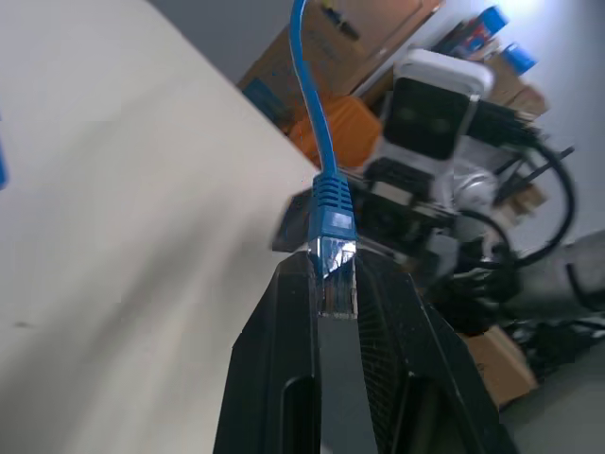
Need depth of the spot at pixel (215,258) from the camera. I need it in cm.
30.0 cm
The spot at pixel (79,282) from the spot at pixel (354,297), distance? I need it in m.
0.174 m
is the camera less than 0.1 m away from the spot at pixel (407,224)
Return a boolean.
false
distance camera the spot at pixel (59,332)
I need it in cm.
17.9 cm
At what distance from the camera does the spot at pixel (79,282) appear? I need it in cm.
20.3 cm
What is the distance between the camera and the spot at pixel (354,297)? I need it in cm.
9.5 cm
